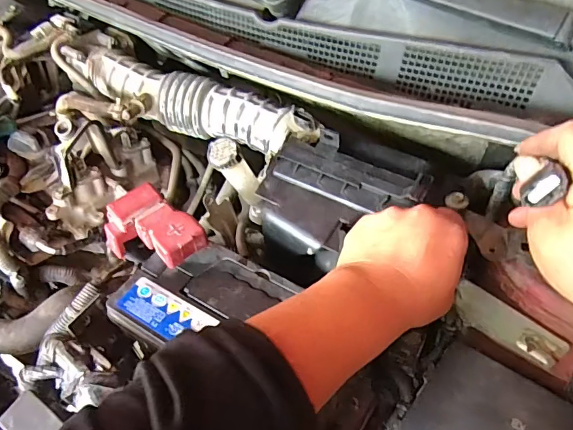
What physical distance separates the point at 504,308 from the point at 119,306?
371 mm

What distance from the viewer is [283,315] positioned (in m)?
0.297

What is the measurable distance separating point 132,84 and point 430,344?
51.5cm

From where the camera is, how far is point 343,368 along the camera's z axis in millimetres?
305

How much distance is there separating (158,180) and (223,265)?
297 mm

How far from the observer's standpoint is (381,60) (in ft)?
1.559

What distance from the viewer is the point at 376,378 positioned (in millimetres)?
557

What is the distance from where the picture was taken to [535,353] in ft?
1.425

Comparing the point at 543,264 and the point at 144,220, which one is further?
the point at 144,220

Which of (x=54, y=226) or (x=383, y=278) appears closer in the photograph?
(x=383, y=278)

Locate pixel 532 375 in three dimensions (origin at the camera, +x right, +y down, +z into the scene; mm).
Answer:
(241, 160, 449)

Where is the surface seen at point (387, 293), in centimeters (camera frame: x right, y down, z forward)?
(7.3, 5.9, 33.3)

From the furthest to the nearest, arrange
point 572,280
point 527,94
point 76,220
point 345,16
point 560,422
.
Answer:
point 76,220
point 345,16
point 527,94
point 560,422
point 572,280

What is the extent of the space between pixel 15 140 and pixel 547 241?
2.044 feet

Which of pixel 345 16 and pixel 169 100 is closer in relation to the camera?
pixel 345 16

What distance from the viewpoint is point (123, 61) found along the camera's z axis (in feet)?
2.172

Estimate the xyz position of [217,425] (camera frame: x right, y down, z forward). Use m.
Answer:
(-0.037, 0.111, 0.228)

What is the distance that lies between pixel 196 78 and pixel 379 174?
29.4 cm

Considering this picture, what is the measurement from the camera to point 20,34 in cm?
69.3

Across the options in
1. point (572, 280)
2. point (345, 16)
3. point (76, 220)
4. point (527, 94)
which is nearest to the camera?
point (572, 280)

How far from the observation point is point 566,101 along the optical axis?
16.97 inches

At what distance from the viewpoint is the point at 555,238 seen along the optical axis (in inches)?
12.48

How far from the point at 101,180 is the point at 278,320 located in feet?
1.428
